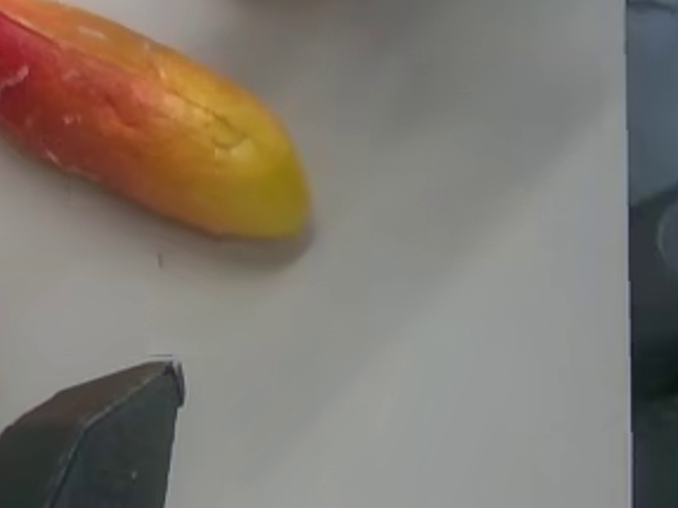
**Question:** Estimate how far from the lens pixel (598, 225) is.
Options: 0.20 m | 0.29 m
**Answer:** 0.29 m

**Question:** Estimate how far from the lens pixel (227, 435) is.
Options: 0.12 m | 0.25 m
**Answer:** 0.25 m

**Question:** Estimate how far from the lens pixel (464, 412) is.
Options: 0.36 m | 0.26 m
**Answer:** 0.26 m

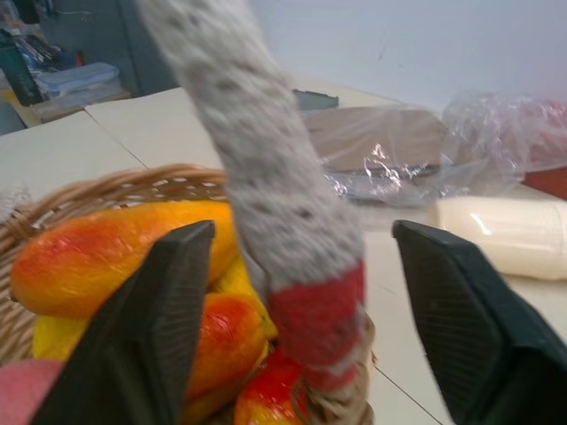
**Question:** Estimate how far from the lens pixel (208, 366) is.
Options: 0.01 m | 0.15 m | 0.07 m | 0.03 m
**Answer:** 0.15 m

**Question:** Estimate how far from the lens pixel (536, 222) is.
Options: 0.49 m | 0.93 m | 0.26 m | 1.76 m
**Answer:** 0.26 m

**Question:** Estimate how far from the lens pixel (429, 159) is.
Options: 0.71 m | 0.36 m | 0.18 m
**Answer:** 0.36 m

